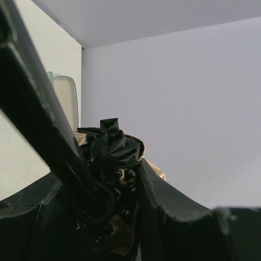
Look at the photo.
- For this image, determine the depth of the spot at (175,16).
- 764mm
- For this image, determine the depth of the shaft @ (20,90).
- 51mm
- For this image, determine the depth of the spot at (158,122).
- 833mm
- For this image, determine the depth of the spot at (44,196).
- 81mm
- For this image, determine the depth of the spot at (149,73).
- 863mm
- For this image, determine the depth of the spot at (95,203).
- 111mm
